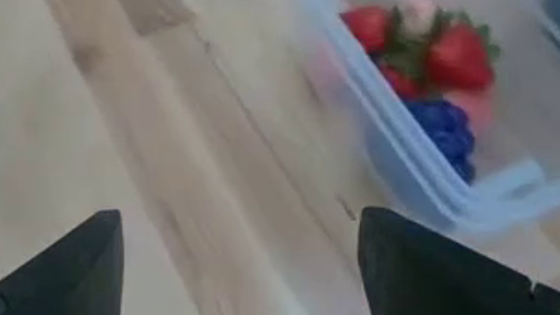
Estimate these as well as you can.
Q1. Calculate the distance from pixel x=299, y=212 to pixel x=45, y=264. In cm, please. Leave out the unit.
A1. 24.9

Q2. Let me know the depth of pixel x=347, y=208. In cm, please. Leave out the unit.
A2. 32.8

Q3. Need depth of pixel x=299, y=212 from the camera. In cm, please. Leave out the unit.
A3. 32.4

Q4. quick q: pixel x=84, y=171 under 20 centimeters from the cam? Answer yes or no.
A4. no

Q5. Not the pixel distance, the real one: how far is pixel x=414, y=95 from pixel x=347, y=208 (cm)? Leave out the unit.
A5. 6.9

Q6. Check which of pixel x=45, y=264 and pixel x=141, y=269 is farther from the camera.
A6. pixel x=141, y=269

